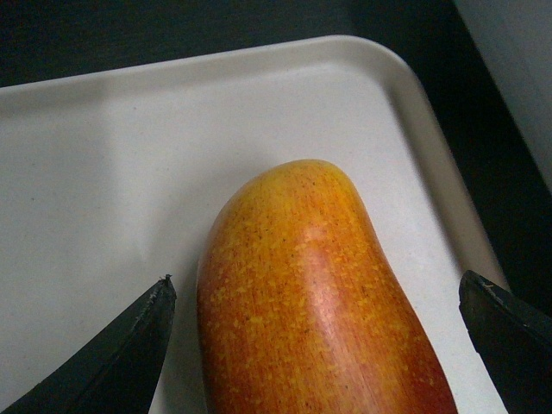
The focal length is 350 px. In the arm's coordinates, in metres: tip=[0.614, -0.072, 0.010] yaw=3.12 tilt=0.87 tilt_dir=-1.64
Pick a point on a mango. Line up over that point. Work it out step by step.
Mango: pixel (311, 328)
Where the gripper would land: (315, 291)
Gap right in the picture ≈ -0.005 m
Gap up in the picture ≈ -0.010 m
Picture right, in the arm's axes = (cos(yaw), sin(yaw)) = (cos(3.12), sin(3.12)) = (-1.000, 0.022)
Picture up, in the arm's axes = (-sin(yaw), cos(yaw)) = (-0.022, -1.000)
Move = gap right × picture right + gap up × picture up = -0.005 × (-1.000, 0.022) + (-0.010) × (-0.022, -1.000) = (0.005, 0.010) m
Target = tip + move = (0.614, -0.072) + (0.005, 0.010) = (0.619, -0.062) m
Distance to move = √(0.005² + 0.010²) = 0.011 m
Lined up before the move (within 0.02 m)? 0.011 < 0.02, so yes
